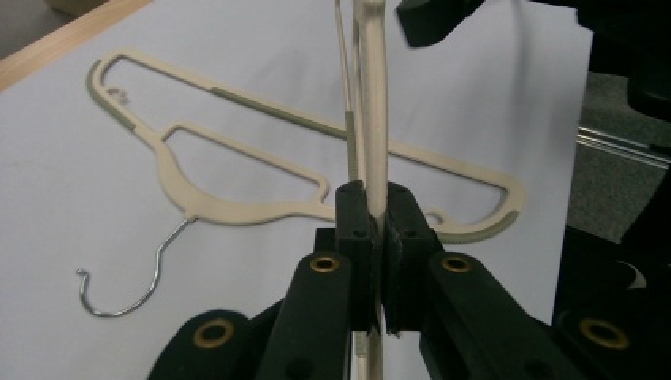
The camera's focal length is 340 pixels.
Prompt: Is pixel (72, 195) in front of pixel (576, 219), as seen from the camera?
Response: Yes.

Prompt: How far off is pixel (610, 167) from whoever took this picture? Use a full sentence.
Response: From where the picture was taken, pixel (610, 167) is about 993 millimeters away.

Prompt: From the viewpoint of this shot, is pixel (228, 43) under 150 millimeters away?
Response: No.

Prompt: Which is the more faraway one, pixel (136, 187) or pixel (636, 163)? Use a full sentence.
Response: Comparing how far pixel (136, 187) and pixel (636, 163) are from the camera, the farther is pixel (636, 163).

